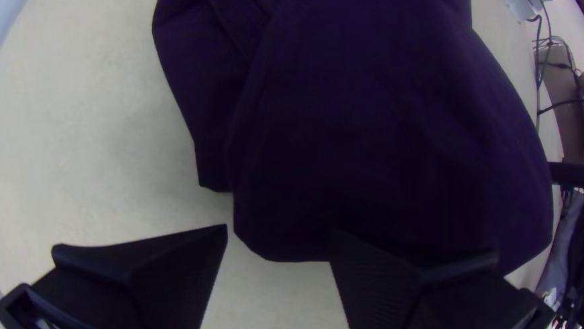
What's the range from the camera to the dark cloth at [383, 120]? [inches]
Its depth is about 4.5 inches.

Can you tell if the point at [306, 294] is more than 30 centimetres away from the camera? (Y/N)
N

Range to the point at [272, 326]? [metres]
The depth is 0.140 metres.

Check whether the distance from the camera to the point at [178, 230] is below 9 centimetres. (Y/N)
N

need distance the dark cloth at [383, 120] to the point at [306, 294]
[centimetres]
Best guess: 12.3 centimetres.

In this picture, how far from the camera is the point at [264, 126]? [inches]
It's 4.1 inches away.

